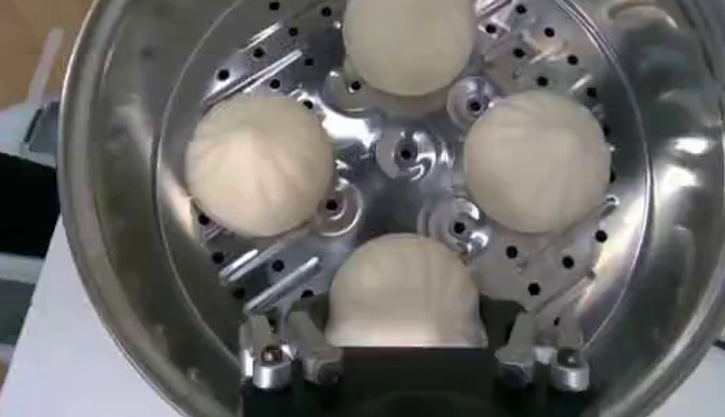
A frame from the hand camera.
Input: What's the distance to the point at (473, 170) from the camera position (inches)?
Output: 9 in
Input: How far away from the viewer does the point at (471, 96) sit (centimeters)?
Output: 26 cm
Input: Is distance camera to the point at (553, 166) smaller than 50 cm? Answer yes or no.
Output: Yes
